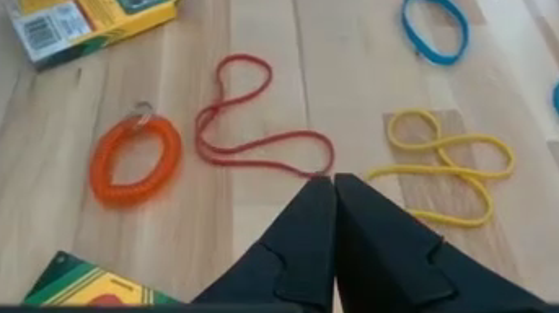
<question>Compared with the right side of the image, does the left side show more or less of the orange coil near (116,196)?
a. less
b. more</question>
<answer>b</answer>
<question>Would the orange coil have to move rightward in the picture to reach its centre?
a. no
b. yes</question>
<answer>b</answer>
